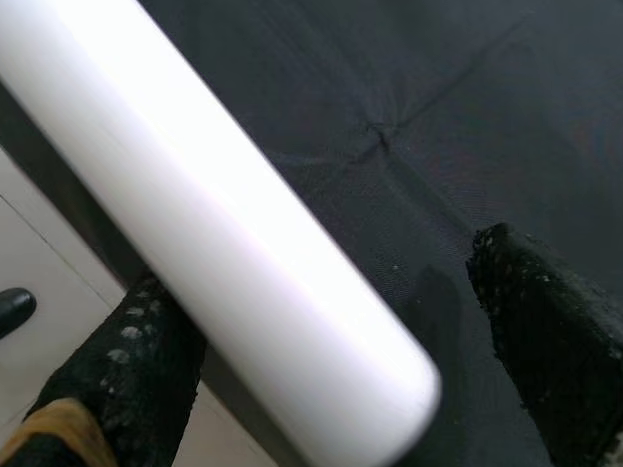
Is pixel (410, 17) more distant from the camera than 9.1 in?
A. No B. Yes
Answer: A
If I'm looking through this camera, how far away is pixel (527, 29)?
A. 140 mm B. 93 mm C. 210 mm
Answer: A
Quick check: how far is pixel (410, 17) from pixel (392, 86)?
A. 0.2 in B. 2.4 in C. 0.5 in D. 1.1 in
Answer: D
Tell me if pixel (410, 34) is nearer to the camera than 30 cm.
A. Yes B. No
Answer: A
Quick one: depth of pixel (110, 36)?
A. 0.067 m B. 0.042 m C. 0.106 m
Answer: A
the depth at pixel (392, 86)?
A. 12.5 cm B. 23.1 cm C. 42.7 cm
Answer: A
